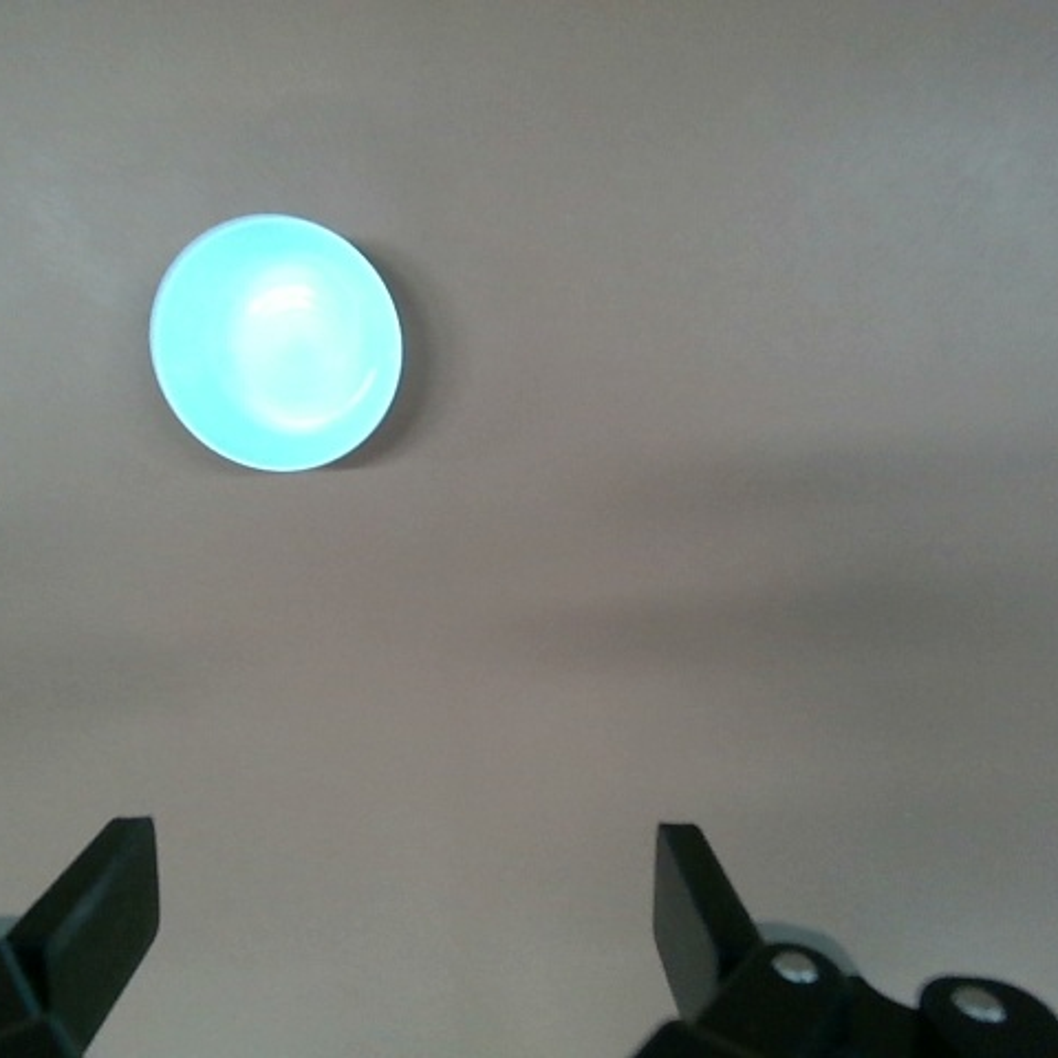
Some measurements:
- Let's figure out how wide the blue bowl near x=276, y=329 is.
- 12.5cm
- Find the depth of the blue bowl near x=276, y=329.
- 44.3cm
